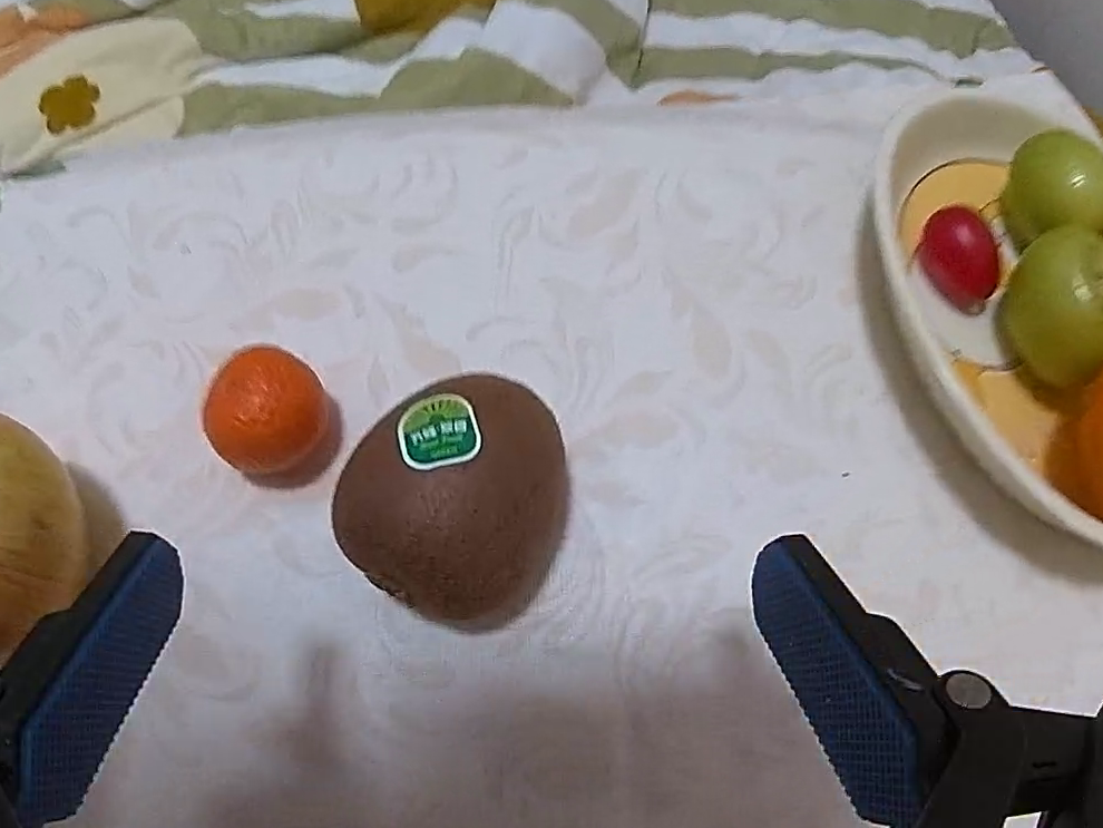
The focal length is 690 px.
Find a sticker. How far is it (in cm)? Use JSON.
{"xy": [438, 431], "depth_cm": 15.5}
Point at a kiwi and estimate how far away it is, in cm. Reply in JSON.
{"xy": [450, 502], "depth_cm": 14.8}
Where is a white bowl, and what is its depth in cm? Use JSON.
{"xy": [946, 129], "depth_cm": 21.9}
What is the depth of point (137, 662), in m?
0.088
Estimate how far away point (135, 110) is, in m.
0.578
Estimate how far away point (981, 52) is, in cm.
53.6
